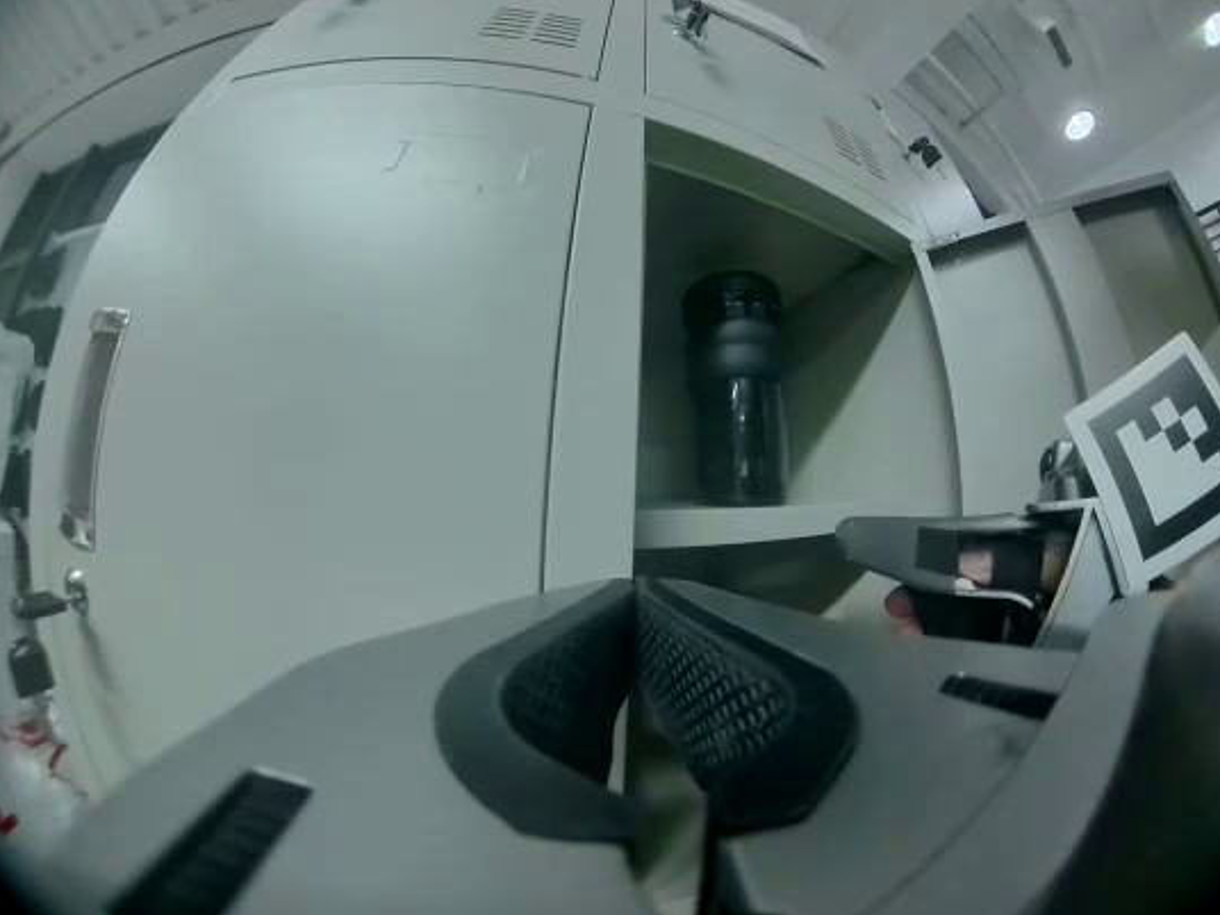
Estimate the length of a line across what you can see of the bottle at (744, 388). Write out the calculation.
True span ≈ 7.2 cm
Endpoints: (690, 390), (781, 388)
Span in pixels = √((781 − 690)² + (390 − 388)²) = 91 px
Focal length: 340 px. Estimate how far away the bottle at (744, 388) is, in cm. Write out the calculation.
Depth = focal length × true span ÷ span in pixels = 340 × 7.2 ÷ 91 = 26.9 cm
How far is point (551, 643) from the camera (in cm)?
6.9
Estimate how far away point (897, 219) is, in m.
0.235
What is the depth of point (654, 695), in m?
0.090
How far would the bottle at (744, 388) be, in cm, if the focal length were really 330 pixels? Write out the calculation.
Depth = focal length × true span ÷ span in pixels = 330 × 7.2 ÷ 91 = 26.1 cm
